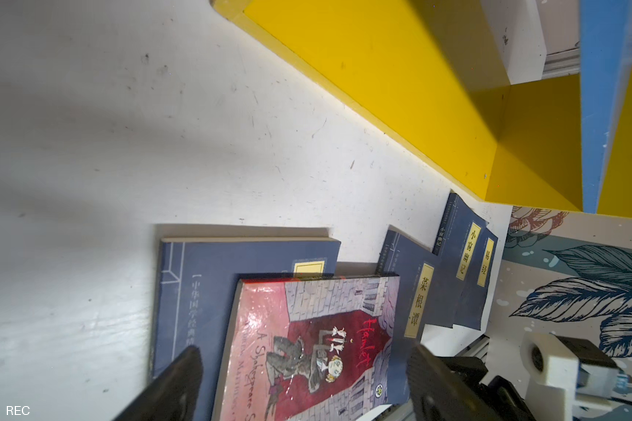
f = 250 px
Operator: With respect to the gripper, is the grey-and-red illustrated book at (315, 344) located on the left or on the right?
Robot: right
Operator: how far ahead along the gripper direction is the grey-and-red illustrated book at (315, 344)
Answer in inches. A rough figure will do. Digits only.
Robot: 3
